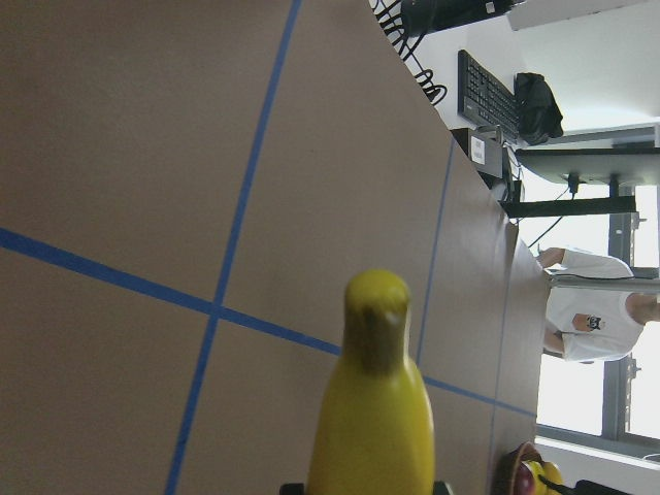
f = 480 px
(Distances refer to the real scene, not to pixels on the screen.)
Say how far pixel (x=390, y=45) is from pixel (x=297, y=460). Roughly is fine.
About 51 centimetres apart.
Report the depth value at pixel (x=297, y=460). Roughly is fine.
Looks like 48 centimetres.
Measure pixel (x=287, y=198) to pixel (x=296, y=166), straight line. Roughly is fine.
approx 4 centimetres
